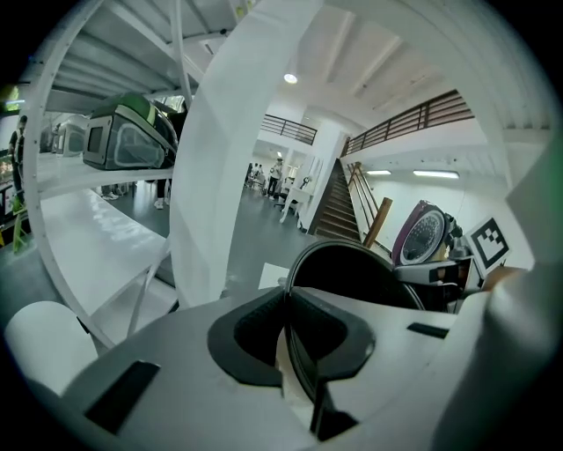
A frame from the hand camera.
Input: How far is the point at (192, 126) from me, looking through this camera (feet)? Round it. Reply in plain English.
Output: 1 ft from the camera.
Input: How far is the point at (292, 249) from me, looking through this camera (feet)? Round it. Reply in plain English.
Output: 7 ft from the camera.
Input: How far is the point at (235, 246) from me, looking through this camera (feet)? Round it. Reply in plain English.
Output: 5 ft from the camera.
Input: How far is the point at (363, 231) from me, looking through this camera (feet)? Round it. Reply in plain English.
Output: 10 ft from the camera.
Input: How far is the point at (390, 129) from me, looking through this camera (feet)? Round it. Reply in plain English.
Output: 9 ft from the camera.
